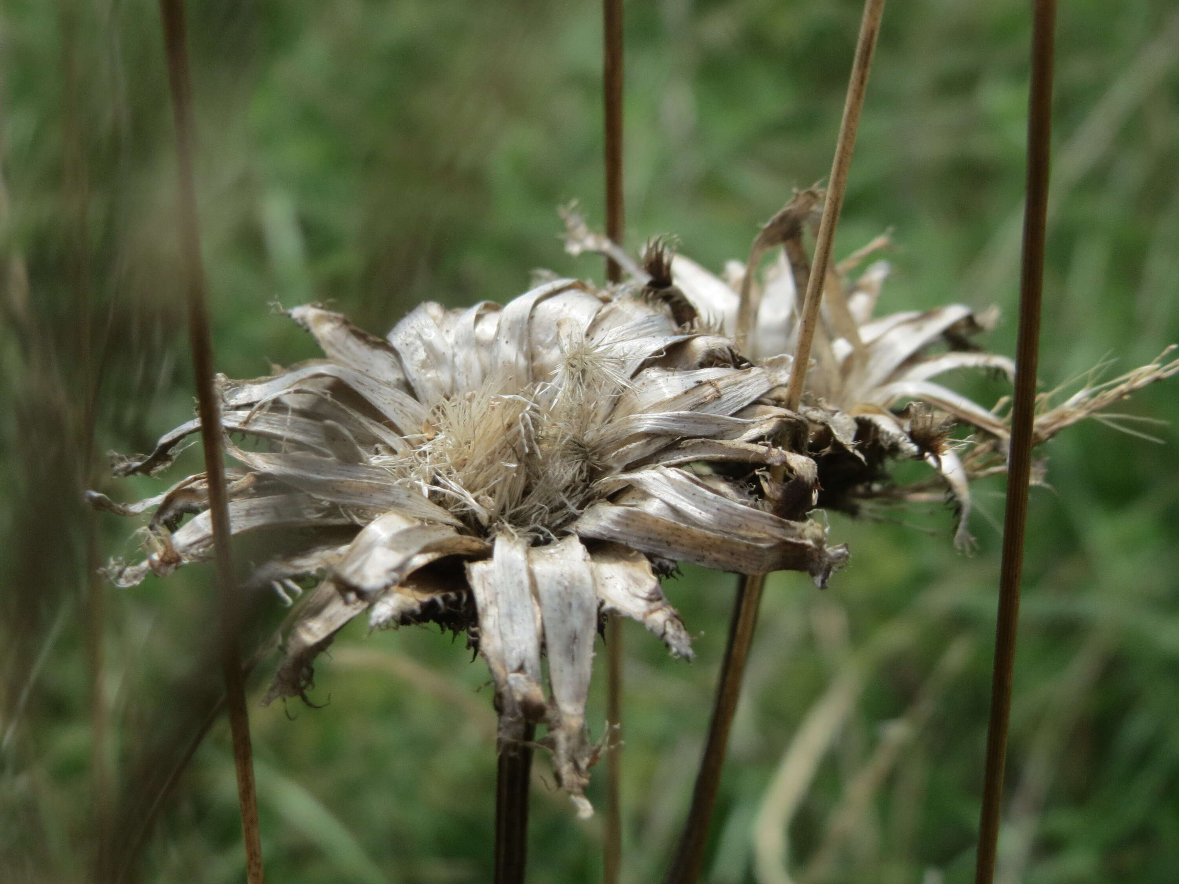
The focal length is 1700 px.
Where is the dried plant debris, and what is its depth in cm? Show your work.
Pixel: (505, 486)
Edges: (98, 503), (811, 468)
Span in pixels = √((811 - 98)² + (503 - 468)²) = 714 px
Real span ≈ 4.3 cm
Distance = focal length · real span / span in pixels = 1700 · 4.3 / 714 = 10.2 cm
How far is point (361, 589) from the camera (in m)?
0.092
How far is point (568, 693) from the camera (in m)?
0.092
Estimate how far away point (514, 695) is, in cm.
9.1
